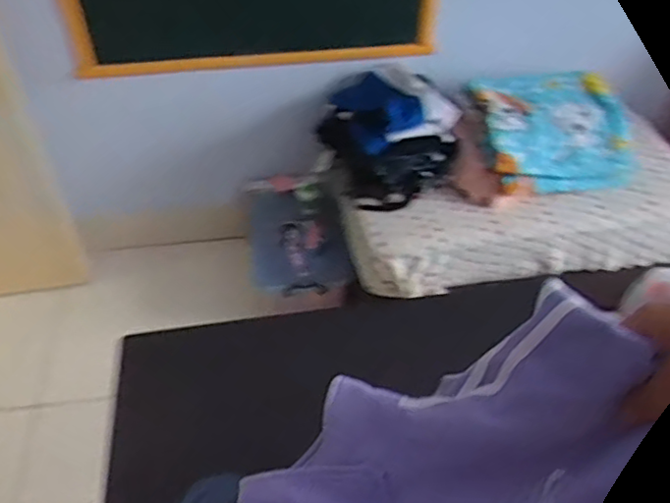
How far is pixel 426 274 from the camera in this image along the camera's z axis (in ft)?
5.328

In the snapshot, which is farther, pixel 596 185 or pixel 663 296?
pixel 596 185

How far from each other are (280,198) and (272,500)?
4.788 ft

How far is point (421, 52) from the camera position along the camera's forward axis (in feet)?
5.688

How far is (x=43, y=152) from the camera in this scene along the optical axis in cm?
188.0

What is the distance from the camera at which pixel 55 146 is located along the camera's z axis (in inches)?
73.46

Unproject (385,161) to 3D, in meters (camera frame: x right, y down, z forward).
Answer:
(0.123, -0.218, 1.574)

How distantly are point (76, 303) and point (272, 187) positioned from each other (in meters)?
0.734

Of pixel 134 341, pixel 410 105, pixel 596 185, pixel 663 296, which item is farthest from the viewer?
pixel 596 185

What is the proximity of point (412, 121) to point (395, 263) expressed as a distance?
0.341m

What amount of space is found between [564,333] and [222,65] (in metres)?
1.508

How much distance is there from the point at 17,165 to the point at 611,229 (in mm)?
1656

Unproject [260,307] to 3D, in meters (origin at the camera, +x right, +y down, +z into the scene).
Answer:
(-0.204, 0.153, 1.783)

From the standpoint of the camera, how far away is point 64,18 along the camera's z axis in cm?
167.9

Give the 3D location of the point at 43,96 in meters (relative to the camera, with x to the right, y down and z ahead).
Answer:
(-0.790, -0.420, 1.756)

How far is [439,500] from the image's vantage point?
0.485m

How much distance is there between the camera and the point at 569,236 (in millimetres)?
1628

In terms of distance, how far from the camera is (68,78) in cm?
174.5

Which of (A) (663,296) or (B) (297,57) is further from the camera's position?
(B) (297,57)

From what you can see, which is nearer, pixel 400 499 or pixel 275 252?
pixel 400 499

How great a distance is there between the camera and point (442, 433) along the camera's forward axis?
48.7cm

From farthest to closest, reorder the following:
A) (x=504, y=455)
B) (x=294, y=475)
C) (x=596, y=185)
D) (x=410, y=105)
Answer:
(x=596, y=185) > (x=410, y=105) > (x=294, y=475) > (x=504, y=455)

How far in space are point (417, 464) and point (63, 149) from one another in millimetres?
1676
